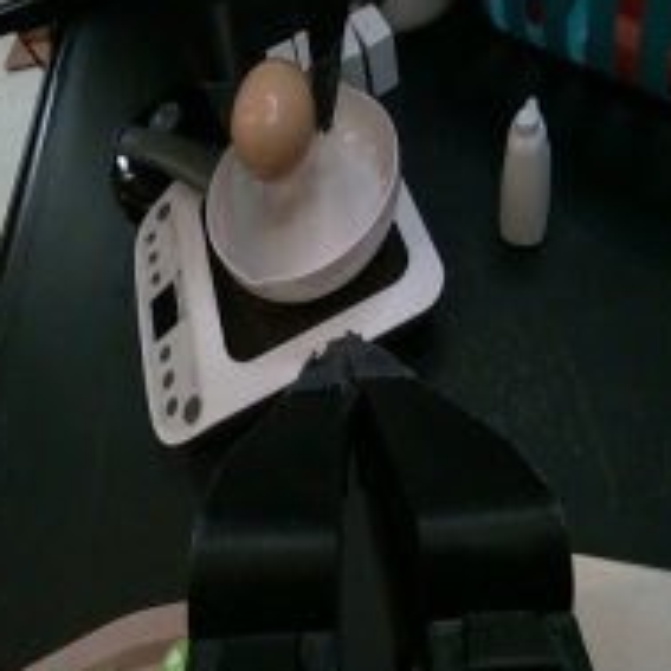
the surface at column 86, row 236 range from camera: 16 inches.
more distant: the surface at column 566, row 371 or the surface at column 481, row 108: The surface at column 481, row 108.
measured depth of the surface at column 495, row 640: 3 inches.
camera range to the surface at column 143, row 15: 21 inches.
